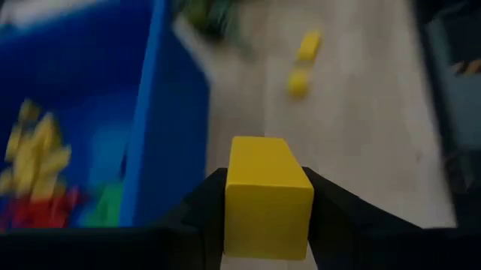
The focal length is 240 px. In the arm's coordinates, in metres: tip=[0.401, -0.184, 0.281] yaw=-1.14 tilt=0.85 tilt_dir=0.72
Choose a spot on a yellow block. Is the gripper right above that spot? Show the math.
Yellow block: at (268, 196)
Where the gripper would land: (264, 179)
Error right in the image ≈ 0.007 m
Error up in the image ≈ -0.014 m
Image right, in the arm's axes = (cos(yaw), sin(yaw)) = (cos(-1.14), sin(-1.14)) = (0.418, -0.909)
Image up, in the arm's axes = (-sin(yaw), cos(yaw)) = (0.909, 0.418)
Move = error right · image right + error up · image up = 0.007 · (0.418, -0.909) + (-0.014) · (0.909, 0.418) = (-0.010, -0.012) m
Target = tip + move = (0.401, -0.184) + (-0.010, -0.012) = (0.391, -0.196) m
Distance to move = √((-0.010)² + (-0.012)²) = 0.016 m
Lined up (within 0.02 m)? 0.016 < 0.02, so yes
